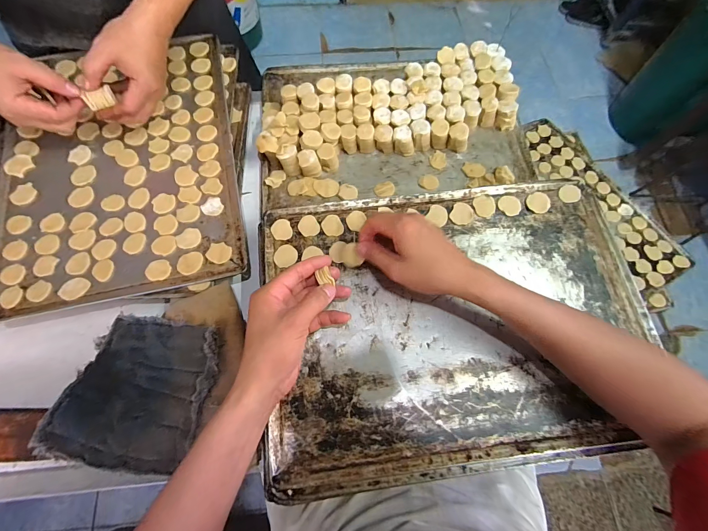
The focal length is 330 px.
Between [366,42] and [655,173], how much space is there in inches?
64.59

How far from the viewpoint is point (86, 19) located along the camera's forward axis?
0.487 metres

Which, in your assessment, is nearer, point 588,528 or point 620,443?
point 620,443

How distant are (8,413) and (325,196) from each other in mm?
494

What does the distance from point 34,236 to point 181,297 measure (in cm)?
22.7

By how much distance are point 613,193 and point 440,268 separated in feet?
2.174

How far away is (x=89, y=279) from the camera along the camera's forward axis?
1.425 feet

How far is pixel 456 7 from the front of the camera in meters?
1.860

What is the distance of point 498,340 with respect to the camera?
1.318ft

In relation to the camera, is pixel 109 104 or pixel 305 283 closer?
pixel 305 283

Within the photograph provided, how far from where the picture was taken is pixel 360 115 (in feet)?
1.810

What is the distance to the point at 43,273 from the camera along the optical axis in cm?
43.8

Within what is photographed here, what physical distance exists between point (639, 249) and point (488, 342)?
1.782 ft

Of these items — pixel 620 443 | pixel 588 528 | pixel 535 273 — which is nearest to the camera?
pixel 620 443

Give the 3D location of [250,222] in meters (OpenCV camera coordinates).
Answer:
(-0.165, -0.068, 0.519)

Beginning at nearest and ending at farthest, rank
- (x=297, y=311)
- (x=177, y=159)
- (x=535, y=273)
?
1. (x=297, y=311)
2. (x=535, y=273)
3. (x=177, y=159)

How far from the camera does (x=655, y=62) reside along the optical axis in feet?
4.814

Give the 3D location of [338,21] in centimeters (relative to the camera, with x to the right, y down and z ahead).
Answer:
(-9.0, -141.9, 190.5)

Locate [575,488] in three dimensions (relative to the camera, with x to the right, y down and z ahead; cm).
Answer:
(72.8, 73.2, 107.1)

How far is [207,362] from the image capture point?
386mm

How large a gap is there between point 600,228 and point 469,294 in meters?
0.265

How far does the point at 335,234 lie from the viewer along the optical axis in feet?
1.451

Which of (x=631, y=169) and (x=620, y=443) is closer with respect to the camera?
(x=620, y=443)
